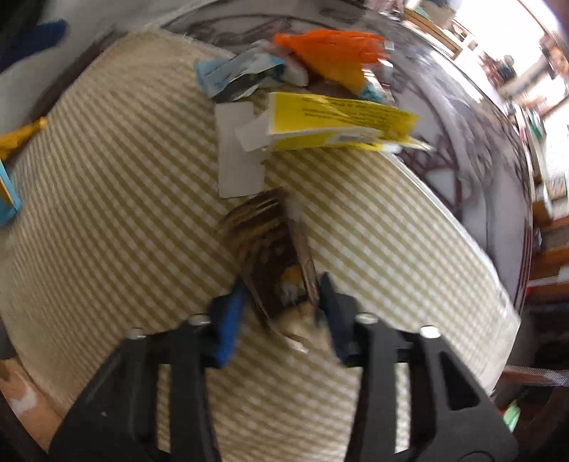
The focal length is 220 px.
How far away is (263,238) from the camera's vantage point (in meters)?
0.116

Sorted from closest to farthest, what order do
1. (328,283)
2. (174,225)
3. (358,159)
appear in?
(328,283)
(174,225)
(358,159)

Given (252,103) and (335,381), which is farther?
(252,103)

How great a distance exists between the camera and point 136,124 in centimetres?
14.3

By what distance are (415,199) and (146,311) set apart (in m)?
0.217

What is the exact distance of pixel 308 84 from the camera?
170 millimetres

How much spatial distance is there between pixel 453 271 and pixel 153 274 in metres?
0.234

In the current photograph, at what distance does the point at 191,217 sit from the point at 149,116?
0.105 metres

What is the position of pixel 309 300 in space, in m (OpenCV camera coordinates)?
(0.015, 0.042, 0.115)

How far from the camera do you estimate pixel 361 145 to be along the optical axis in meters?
0.155

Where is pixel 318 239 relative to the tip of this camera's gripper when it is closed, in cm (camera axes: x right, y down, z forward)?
(2.2, -2.6, 1.0)

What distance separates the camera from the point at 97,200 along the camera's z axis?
126mm

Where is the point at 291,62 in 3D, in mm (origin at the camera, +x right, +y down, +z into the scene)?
(7, -135, 148)

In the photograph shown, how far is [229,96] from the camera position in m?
0.140

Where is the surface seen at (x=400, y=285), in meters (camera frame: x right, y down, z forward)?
(0.085, 0.045, 0.138)

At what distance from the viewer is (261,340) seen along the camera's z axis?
0.120 m

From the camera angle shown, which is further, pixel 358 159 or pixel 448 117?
pixel 448 117

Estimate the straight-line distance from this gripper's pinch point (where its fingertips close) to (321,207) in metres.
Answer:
0.055

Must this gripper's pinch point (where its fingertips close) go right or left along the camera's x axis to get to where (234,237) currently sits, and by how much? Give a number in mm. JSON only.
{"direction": "left", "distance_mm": 28}

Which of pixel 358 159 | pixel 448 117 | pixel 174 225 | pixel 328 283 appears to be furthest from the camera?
pixel 448 117

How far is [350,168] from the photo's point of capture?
0.154 meters

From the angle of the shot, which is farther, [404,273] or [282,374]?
[404,273]

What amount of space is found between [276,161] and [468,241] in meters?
0.195

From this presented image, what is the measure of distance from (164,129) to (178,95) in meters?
0.040

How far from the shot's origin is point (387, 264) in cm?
14.0

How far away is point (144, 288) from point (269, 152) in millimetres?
126

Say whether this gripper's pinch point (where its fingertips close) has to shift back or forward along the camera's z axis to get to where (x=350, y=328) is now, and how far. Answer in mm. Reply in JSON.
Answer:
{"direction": "back", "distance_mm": 55}
